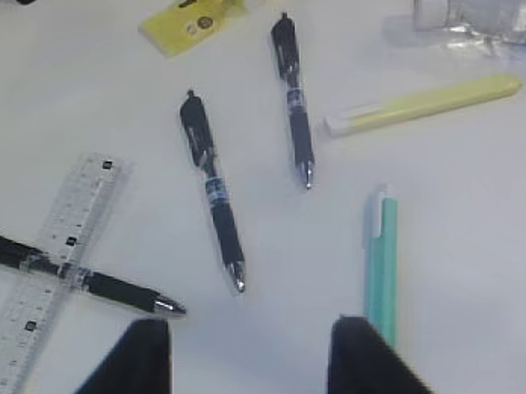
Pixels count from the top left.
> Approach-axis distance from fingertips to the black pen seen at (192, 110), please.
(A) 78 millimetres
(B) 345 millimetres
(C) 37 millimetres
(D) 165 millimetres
B
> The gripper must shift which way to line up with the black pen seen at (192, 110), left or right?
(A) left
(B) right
A
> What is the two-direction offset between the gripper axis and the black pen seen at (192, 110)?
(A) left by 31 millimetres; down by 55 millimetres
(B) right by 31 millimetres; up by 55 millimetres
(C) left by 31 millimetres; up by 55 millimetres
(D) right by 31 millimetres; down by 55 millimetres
A
